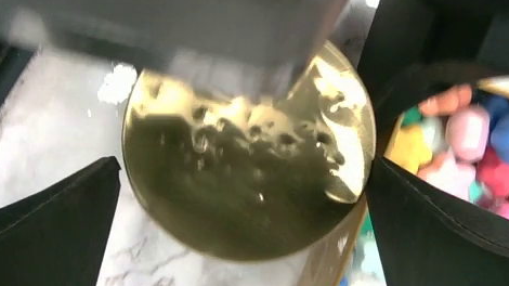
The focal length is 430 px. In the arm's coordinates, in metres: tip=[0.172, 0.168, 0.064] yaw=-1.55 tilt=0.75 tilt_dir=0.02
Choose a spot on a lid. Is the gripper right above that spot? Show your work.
Lid: at (248, 163)
Where the gripper would land: (239, 166)
Gap right in the picture ~ 0.003 m
Gap up in the picture ~ 0.004 m
Picture right, in the arm's axes = (cos(yaw), sin(yaw)) = (cos(-1.55), sin(-1.55)) = (0.021, -1.000)
Picture up, in the arm's axes = (-sin(yaw), cos(yaw)) = (1.000, 0.021)
Move = gap right * picture right + gap up * picture up = 0.003 * (0.021, -1.000) + 0.004 * (1.000, 0.021) = (0.004, -0.003) m
Target = tip + move = (0.172, 0.168) + (0.004, -0.003) = (0.176, 0.165) m
Length of the move = sqrt(0.004**2 + (-0.003)**2) = 0.005 m
Lined up (within 0.02 m)? 0.005 < 0.02, so yes
